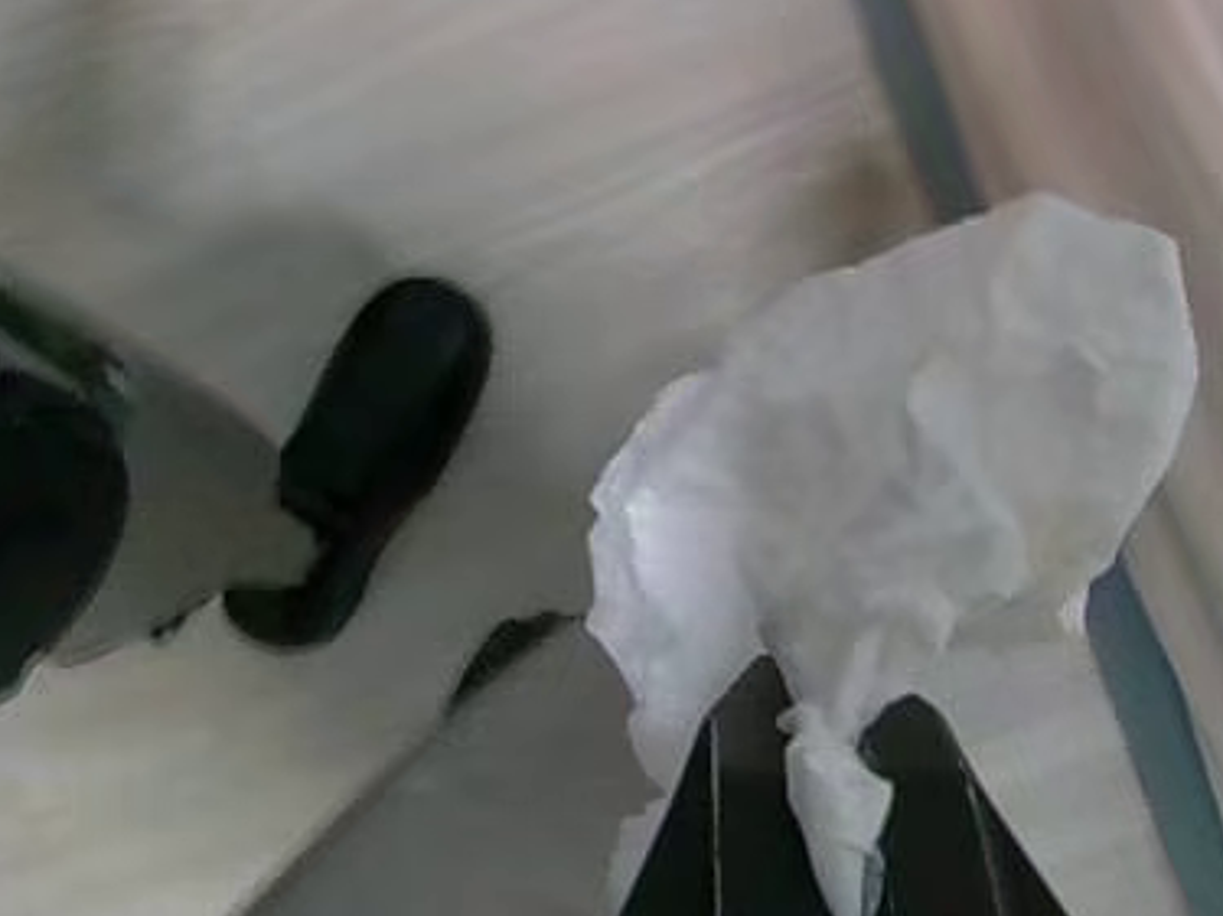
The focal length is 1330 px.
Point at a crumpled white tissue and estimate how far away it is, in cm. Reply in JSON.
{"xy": [911, 458], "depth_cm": 9.6}
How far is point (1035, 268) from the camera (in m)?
0.102
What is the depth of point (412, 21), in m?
0.618
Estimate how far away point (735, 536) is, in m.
0.110
